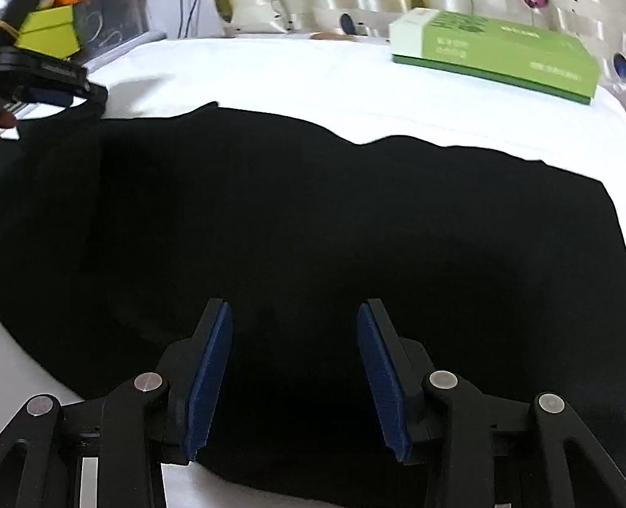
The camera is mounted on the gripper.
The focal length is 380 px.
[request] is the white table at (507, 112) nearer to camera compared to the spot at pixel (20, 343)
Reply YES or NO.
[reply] NO
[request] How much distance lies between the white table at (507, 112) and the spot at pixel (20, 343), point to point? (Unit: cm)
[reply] 38.5cm
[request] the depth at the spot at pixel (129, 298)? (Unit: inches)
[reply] 6.4in
